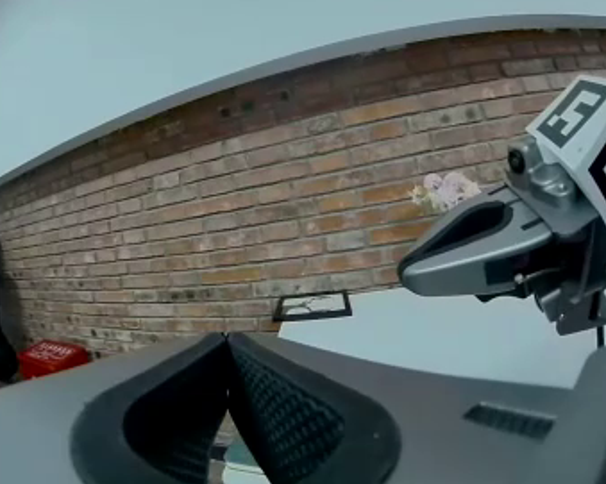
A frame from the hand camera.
The z-distance from the camera to the spot at pixel (197,106) is 77.1 cm.
The z-distance from the camera to the spot at pixel (2,236) is 97.5 cm.
The z-distance from the camera to the spot at pixel (460,170) is 75.9 cm.
The z-distance from the camera to the spot at pixel (265,329) is 89.9 cm.
The z-distance from the camera to the spot at pixel (43,311) is 102.1 cm.
The z-distance from the camera to the spot at pixel (390,215) is 79.9 cm.
The spot at pixel (283,331) has a depth from the camera of 67.1 cm.
Going straight from the spot at pixel (460,170) to the spot at pixel (43,311) covers 193.4 cm.
